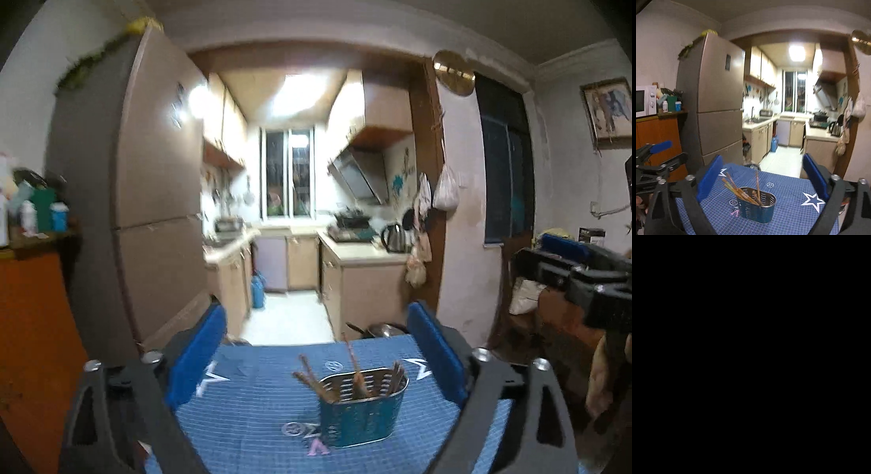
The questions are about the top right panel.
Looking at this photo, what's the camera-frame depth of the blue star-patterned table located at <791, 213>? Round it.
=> 33 centimetres.
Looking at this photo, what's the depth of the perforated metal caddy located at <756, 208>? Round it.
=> 28 centimetres.
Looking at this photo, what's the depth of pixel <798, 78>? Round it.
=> 307 centimetres.
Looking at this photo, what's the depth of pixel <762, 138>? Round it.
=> 200 centimetres.
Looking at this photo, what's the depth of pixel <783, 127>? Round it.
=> 287 centimetres.
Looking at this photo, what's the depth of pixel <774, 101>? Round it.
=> 334 centimetres.
